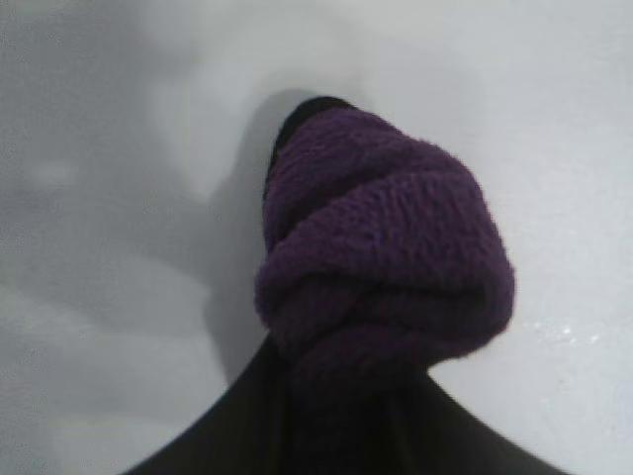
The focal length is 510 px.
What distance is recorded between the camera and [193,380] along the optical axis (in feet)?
0.55

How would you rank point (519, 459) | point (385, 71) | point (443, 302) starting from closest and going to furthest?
point (519, 459) < point (443, 302) < point (385, 71)

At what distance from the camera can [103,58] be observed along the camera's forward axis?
0.506 ft

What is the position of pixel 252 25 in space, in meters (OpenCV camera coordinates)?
(-0.020, -0.060, 0.151)

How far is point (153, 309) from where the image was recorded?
0.542 ft

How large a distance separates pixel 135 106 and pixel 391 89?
0.08 metres

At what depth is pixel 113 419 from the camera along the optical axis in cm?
17.4

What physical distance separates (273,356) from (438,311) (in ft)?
0.11

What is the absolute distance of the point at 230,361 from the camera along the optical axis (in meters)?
0.17

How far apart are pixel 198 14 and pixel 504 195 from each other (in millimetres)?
106

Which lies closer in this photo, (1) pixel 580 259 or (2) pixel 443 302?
(2) pixel 443 302

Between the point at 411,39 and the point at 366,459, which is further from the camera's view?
the point at 411,39

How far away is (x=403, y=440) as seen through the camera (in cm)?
7.1

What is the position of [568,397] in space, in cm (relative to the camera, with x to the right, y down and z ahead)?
(7.7, 5.3, 15.9)

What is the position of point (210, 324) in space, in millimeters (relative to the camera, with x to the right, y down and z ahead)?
(-35, 32, 164)

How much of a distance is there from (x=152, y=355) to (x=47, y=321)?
3.6cm

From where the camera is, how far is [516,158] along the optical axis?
15.2cm

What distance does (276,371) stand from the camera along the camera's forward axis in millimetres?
92

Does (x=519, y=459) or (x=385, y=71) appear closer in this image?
(x=519, y=459)

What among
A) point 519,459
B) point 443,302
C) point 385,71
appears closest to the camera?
point 519,459

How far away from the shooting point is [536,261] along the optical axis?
15.1cm

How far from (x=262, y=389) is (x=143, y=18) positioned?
11.9cm

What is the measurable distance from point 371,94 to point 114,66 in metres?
0.08
